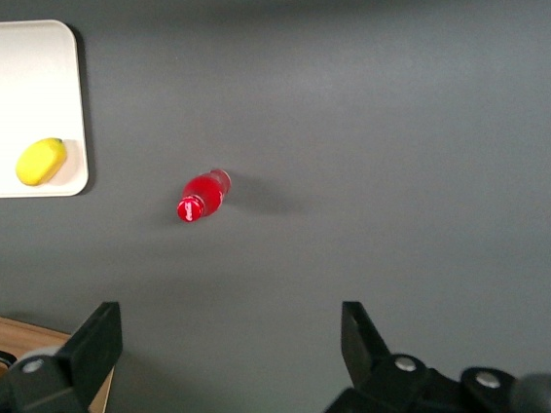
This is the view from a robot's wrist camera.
If you stood where the camera is, facing the same way, which way, right or left, would you turn your head to look straight at the fruit seen at (44, 157)?
A. right
B. left

B

Suppose a hand passes sideways just in front of the lens, blocking the fruit seen at (44, 157) later than the bottle seen at (203, 194). From which side, right or left, did it enter?
A. left
B. right

B

